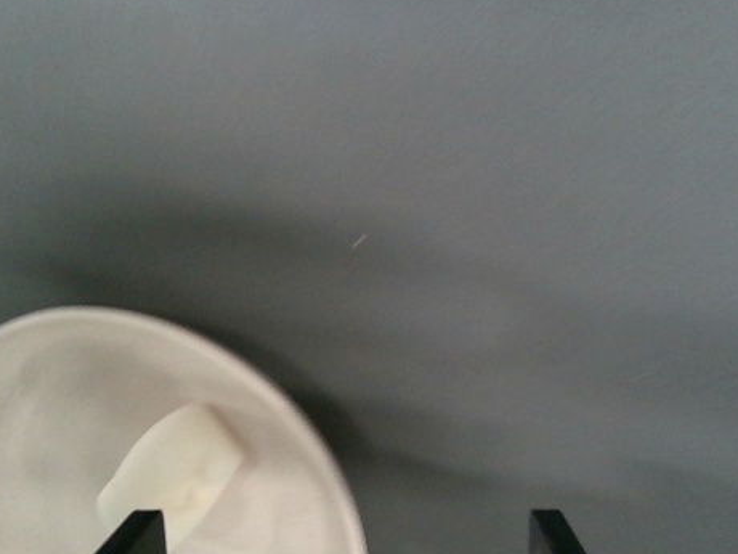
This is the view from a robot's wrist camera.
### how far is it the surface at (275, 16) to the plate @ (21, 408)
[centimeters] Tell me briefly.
The segment joining the surface at (275, 16) and the plate @ (21, 408) has a length of 19.8 centimeters.

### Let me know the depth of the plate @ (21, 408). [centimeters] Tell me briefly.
The plate @ (21, 408) appears at a camera distance of 27.0 centimeters.

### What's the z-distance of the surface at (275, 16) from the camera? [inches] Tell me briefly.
The surface at (275, 16) sits 8.5 inches from the camera.

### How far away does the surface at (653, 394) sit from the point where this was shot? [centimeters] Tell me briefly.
The surface at (653, 394) is at a depth of 21.6 centimeters.

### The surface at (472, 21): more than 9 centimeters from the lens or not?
Yes

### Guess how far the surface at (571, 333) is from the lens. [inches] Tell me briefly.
The surface at (571, 333) is at a depth of 8.6 inches.

